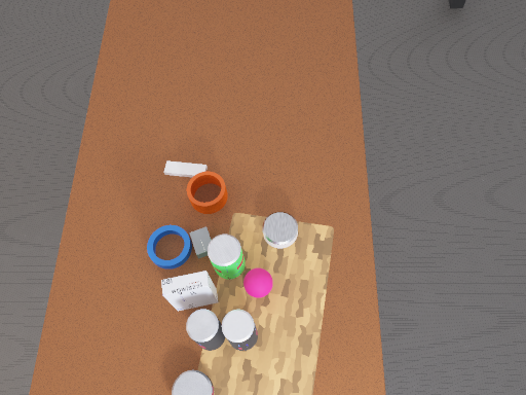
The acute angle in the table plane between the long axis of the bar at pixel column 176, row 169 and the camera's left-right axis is 8°.
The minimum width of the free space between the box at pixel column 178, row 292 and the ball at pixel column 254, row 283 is 0.066 m.
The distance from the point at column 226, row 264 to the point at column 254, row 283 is 0.077 m.
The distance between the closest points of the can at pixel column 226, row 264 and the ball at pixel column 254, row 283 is 0.019 m.
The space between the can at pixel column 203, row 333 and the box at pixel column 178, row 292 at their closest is 0.037 m.
